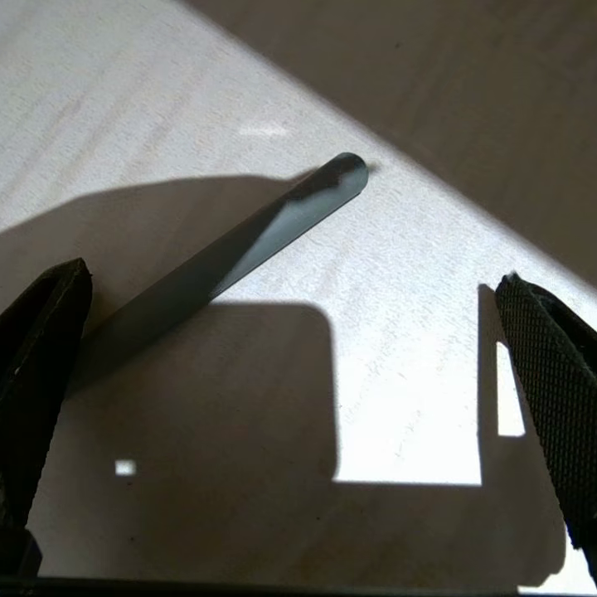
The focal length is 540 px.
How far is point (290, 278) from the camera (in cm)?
13.9
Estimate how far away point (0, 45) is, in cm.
14.9
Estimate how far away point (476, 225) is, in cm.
14.3
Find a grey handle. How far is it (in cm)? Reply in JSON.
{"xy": [230, 246], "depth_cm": 13.5}
